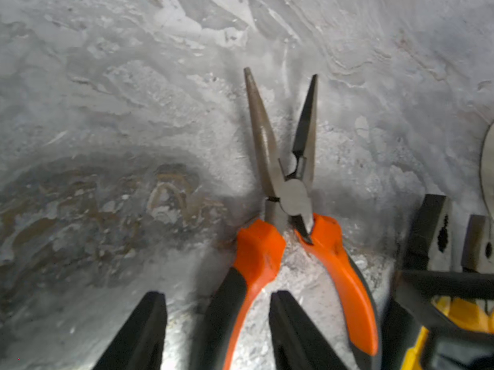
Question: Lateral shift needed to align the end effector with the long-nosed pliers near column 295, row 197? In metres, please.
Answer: right 0.035

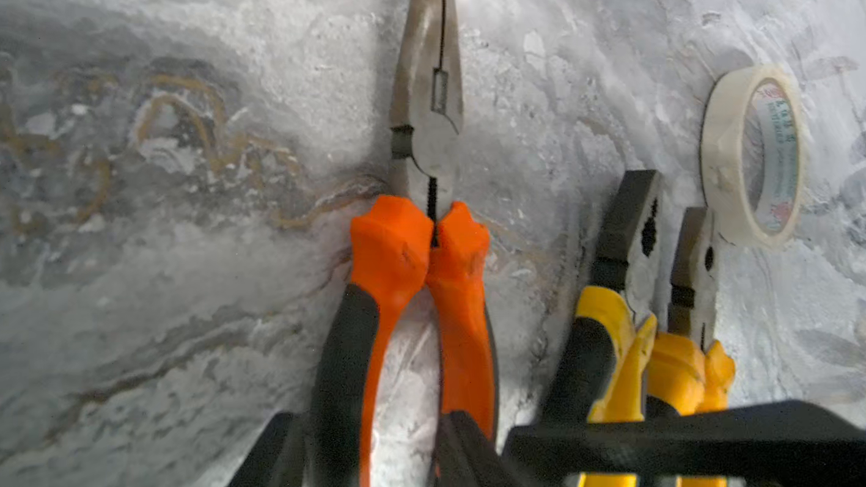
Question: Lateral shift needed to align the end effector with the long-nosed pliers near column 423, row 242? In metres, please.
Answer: right 0.013

